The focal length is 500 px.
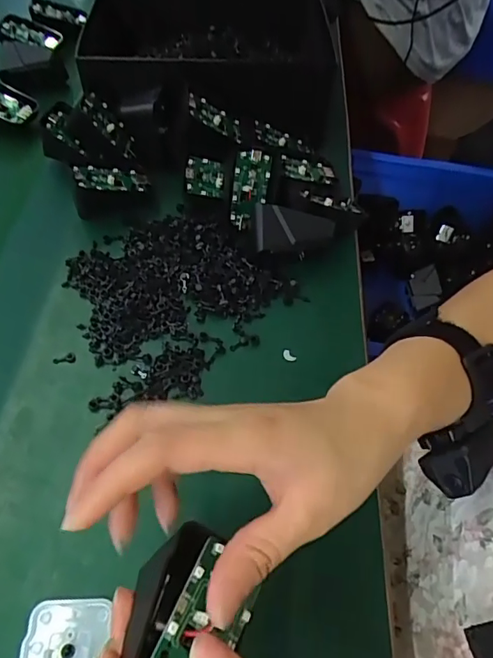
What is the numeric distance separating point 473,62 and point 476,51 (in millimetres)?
30

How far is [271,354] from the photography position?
362 millimetres

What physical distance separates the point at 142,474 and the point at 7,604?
145 mm

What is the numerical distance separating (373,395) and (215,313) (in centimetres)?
16.3

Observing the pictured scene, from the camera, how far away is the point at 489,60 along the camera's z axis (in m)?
1.079

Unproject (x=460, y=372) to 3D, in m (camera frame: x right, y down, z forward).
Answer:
(0.119, 0.024, 0.274)

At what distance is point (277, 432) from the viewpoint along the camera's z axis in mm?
209

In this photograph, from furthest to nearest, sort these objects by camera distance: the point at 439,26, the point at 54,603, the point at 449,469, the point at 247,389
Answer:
the point at 439,26 → the point at 247,389 → the point at 449,469 → the point at 54,603

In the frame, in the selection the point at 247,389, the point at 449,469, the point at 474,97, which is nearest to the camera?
the point at 449,469

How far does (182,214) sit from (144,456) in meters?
0.281

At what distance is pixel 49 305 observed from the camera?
0.374 metres

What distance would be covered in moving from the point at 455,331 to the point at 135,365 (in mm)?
211

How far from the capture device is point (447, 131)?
1270mm

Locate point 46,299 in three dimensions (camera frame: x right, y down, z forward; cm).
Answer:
(-15.2, -2.3, 37.8)

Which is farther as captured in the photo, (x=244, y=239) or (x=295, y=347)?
(x=244, y=239)

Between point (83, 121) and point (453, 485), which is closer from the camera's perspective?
point (453, 485)

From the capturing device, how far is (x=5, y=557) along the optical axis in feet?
0.900

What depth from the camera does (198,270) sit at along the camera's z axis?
1.288 feet

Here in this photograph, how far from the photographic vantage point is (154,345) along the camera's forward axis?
360 mm

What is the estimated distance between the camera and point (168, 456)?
0.634 feet

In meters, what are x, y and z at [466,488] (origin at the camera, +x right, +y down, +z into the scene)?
(0.128, 0.092, 0.287)

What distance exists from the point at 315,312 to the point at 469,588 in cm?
20.7

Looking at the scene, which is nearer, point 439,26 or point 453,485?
point 453,485
